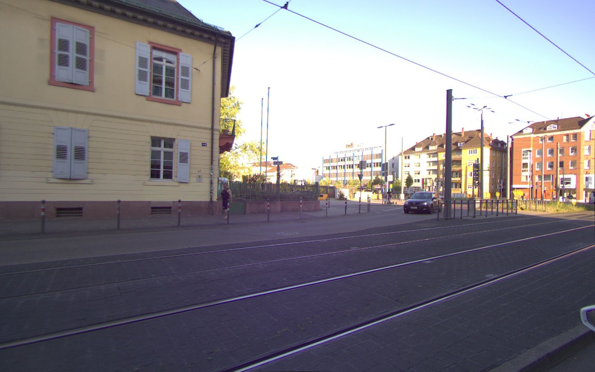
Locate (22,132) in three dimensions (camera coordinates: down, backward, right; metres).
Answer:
(-2.07, -11.83, -10.77)

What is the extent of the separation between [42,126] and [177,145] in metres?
5.06

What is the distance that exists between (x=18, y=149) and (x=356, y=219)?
14249mm

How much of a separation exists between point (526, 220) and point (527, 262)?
10.7m

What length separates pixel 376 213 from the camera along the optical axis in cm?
1856

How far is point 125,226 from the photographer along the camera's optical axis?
1099cm

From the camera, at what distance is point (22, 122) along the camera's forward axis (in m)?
11.8

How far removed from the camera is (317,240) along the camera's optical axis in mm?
8305

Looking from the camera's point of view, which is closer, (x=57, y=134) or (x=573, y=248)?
(x=573, y=248)

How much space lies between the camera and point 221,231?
1051cm

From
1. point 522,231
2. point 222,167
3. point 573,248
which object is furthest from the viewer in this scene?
point 222,167

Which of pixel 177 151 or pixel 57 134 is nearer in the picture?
pixel 57 134

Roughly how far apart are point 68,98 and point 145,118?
9.50ft

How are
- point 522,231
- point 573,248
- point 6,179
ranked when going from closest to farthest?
point 573,248, point 522,231, point 6,179

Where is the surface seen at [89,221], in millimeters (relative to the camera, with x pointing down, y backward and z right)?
(1221, -11510, -7933)

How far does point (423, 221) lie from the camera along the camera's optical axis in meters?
13.7

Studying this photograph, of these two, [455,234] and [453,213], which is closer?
[455,234]

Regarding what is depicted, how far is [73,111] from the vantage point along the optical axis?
1268 cm

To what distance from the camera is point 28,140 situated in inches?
470

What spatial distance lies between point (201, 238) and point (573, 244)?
10289mm

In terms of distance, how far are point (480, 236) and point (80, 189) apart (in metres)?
15.2

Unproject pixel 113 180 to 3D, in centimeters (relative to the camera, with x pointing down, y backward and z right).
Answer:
(-31, -1348, -824)

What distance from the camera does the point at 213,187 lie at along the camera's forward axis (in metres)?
15.8
